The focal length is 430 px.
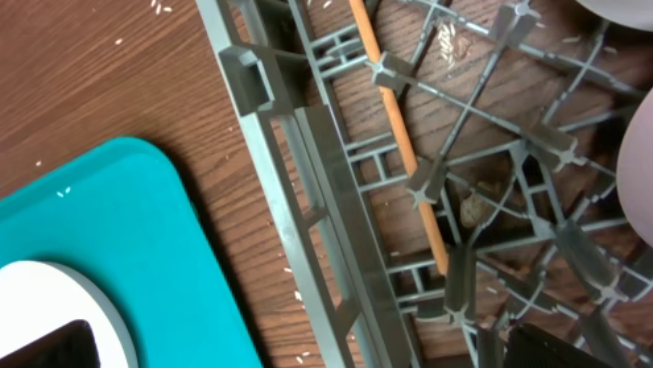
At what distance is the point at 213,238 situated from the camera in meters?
0.318

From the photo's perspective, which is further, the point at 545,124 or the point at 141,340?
the point at 141,340

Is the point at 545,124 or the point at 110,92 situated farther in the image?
the point at 110,92

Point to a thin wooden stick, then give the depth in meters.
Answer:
(401, 137), 0.244 meters

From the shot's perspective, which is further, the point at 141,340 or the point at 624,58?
the point at 141,340

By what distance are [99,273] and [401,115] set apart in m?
0.287

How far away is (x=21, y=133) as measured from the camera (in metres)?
0.363

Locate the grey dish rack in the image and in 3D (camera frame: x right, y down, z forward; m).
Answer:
(317, 178), at (-0.005, -0.003, 0.219)

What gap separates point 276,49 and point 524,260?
0.180 meters

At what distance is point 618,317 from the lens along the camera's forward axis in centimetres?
24.1

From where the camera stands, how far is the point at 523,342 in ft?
0.296

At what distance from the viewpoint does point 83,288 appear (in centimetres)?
34.1

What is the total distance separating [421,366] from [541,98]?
175 millimetres

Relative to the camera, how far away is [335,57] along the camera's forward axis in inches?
9.87

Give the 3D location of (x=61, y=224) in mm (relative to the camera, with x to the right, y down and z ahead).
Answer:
(-234, 36, 361)

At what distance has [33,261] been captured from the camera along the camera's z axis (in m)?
0.358

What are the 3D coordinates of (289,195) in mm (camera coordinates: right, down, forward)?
(-16, 5, 185)

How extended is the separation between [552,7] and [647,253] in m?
0.133

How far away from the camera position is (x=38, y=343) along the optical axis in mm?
76
